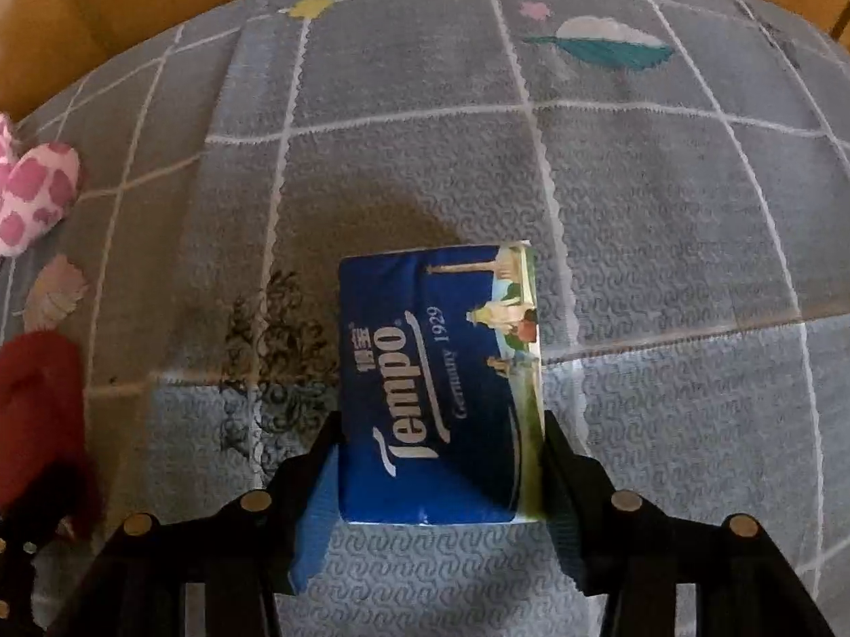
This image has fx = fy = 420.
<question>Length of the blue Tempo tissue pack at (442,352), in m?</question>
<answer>Approx. 0.071 m</answer>
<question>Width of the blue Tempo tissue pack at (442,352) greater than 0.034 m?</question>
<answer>Yes</answer>
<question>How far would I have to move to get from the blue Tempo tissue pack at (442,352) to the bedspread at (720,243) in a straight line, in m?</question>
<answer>Approx. 0.121 m</answer>
